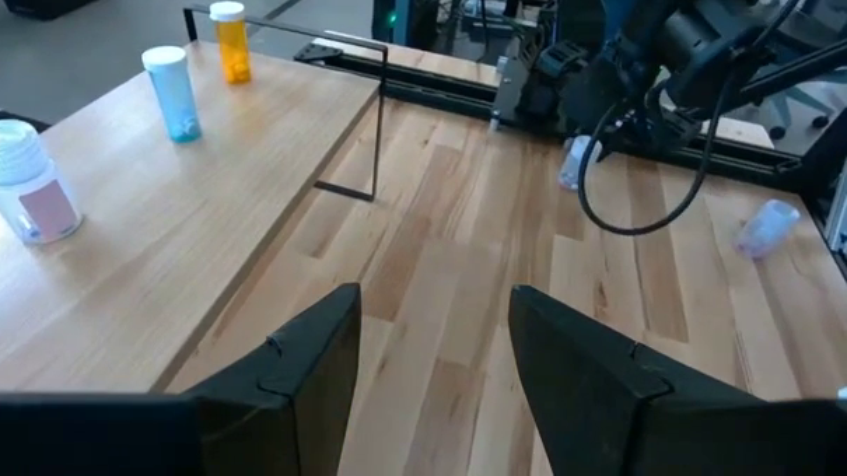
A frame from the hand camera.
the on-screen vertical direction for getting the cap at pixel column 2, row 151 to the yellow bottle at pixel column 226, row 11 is up
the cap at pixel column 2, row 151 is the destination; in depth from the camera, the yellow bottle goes closer
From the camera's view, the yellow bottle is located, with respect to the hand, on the left.
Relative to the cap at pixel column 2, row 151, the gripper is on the right.
